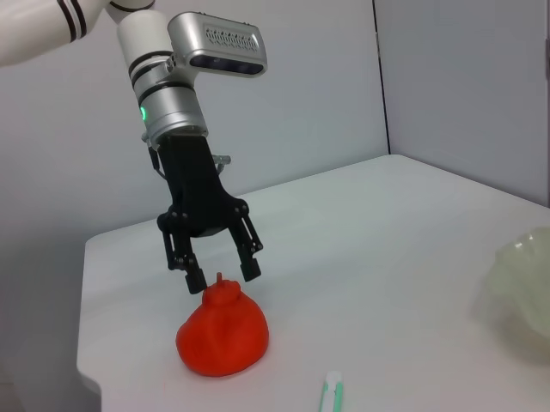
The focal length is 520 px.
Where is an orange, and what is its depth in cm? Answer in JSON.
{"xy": [222, 330], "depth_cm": 45.8}
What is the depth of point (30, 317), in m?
0.89
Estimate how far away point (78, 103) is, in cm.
81.1
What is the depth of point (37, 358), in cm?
91.5
